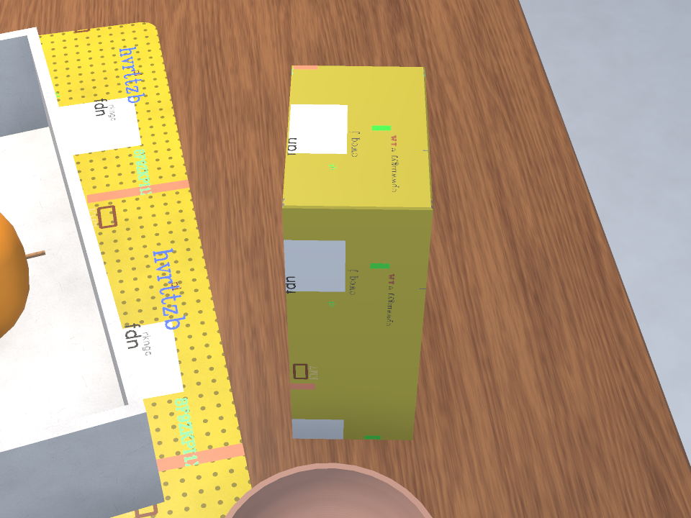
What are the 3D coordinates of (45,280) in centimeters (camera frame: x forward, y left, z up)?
(65.3, 17.0, -1.2)

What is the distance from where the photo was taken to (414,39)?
81.6cm

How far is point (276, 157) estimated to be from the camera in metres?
0.730

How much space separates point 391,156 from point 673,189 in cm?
131.2

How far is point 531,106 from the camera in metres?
0.767

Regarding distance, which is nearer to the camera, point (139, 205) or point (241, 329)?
point (241, 329)

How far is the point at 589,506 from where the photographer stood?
1.839 ft

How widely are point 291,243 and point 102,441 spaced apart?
0.412 feet

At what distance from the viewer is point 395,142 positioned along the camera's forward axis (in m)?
0.491

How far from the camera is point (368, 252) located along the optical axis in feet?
1.585

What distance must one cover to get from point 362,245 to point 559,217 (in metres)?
0.249

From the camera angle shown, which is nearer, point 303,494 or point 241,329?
point 303,494

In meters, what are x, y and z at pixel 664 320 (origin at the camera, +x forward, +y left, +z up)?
(1.536, -0.426, -0.082)

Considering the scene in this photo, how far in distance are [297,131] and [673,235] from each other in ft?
4.096

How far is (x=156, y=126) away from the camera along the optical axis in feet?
2.459

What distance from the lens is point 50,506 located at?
0.530m

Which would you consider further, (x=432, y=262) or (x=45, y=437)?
(x=432, y=262)

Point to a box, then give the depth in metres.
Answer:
[356, 248], 0.481 metres
